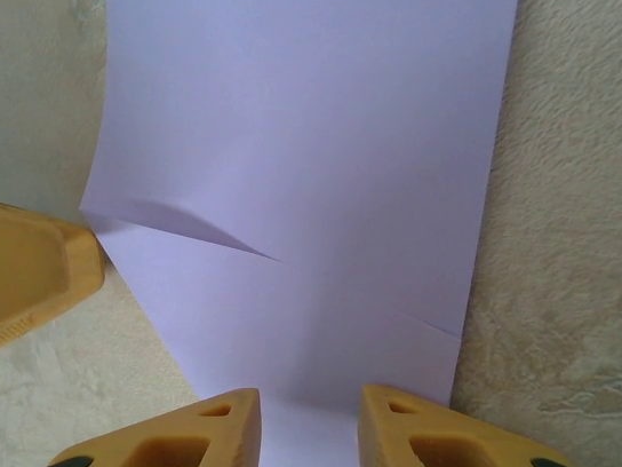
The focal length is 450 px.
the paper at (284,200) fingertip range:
4.3 cm
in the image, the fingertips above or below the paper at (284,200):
below
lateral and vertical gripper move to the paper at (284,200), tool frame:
left 0.6 cm / up 3.8 cm
